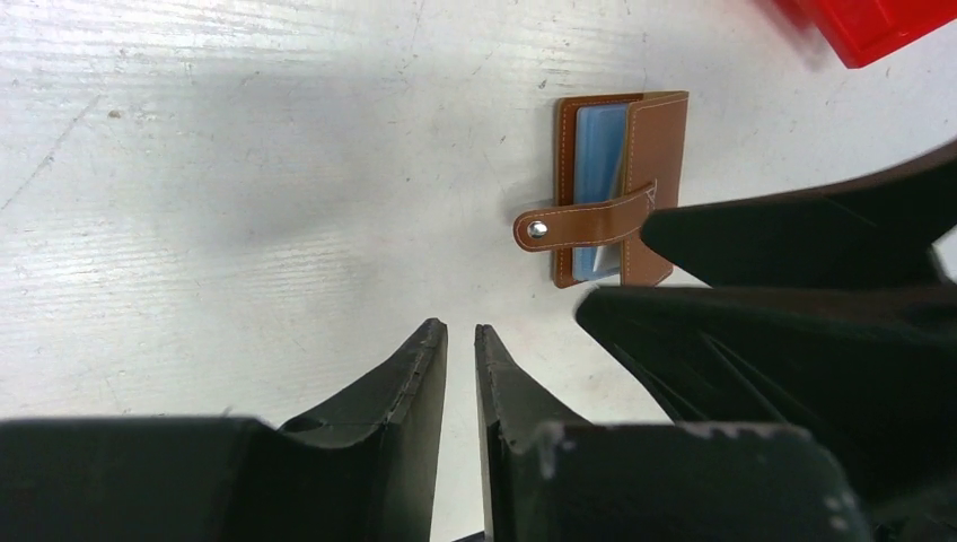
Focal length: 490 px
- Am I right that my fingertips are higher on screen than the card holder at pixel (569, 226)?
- No.
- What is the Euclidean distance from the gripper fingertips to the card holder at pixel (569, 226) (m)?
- 0.115 metres away.
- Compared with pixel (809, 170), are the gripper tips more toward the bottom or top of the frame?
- The gripper tips are closer to the bottom edge than pixel (809, 170).
